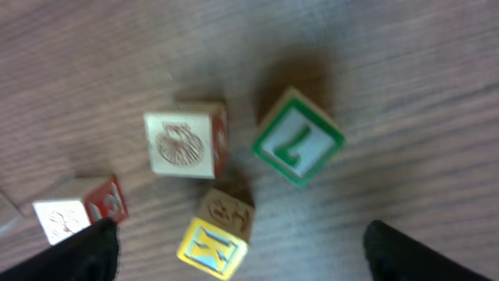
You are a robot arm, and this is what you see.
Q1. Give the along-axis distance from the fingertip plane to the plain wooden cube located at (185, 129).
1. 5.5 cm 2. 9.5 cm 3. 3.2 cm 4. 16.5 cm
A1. 3

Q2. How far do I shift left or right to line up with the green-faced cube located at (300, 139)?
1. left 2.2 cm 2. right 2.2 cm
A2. 2

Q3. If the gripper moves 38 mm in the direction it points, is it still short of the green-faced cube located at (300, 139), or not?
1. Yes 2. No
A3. 2

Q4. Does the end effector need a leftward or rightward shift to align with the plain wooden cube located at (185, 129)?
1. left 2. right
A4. 1

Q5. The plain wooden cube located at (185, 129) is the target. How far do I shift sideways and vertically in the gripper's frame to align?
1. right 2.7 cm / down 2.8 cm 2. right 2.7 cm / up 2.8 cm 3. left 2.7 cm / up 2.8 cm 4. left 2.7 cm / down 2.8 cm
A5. 3

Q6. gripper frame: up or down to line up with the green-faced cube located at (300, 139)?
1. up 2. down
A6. 1

